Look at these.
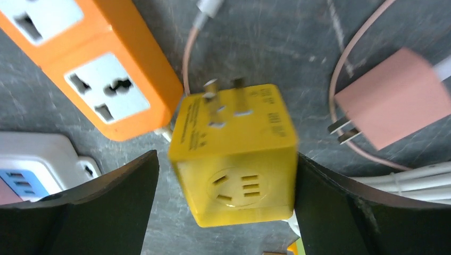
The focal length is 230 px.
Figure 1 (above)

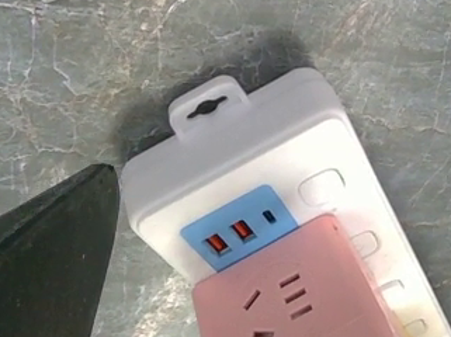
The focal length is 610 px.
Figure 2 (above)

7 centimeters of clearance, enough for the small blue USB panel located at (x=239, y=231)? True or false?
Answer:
True.
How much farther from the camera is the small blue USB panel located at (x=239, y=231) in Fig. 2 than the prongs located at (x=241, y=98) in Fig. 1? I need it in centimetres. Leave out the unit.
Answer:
8
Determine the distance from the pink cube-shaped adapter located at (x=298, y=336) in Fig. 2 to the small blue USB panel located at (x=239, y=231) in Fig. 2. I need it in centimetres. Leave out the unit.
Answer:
4
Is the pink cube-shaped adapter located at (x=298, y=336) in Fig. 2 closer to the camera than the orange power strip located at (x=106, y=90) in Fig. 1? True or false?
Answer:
False.
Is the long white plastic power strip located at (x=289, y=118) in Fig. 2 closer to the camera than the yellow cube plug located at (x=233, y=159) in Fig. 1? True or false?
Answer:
False.
